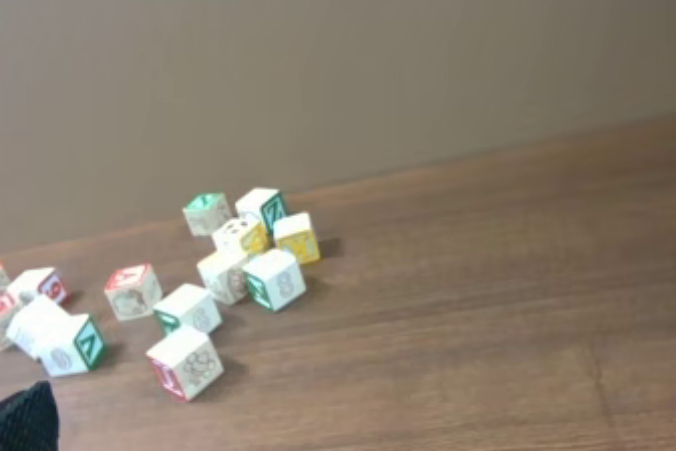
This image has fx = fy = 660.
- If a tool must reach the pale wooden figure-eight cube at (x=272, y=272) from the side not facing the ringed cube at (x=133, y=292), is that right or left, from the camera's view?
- right
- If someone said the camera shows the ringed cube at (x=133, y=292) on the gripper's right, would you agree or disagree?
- disagree
